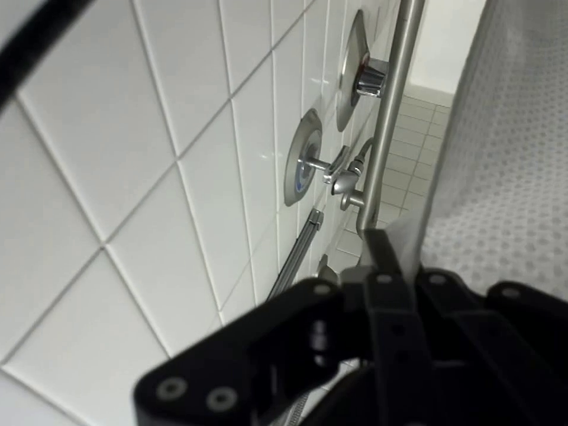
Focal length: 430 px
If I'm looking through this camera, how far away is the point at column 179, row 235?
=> Roughly 34.8 centimetres.
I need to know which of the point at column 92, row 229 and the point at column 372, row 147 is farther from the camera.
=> The point at column 372, row 147.
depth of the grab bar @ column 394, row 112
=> Roughly 85.0 centimetres.
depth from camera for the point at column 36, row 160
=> Roughly 20.1 centimetres.
